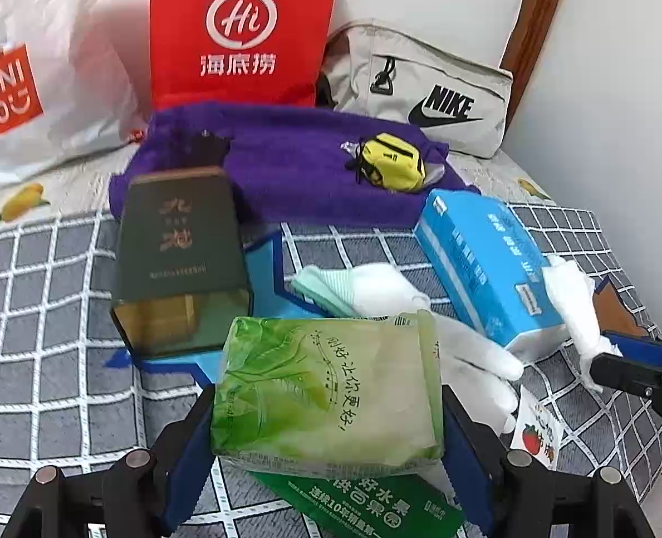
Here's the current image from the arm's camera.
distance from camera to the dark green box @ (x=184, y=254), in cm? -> Roughly 17.7 cm.
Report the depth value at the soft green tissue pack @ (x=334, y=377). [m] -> Approximately 0.100 m.
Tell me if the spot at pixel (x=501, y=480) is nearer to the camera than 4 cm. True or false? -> False.
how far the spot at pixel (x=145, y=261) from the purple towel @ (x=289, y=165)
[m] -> I get 0.232 m.
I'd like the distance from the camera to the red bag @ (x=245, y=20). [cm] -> That's 32.8 cm.
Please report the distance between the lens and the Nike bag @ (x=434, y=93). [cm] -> Its depth is about 45.0 cm.
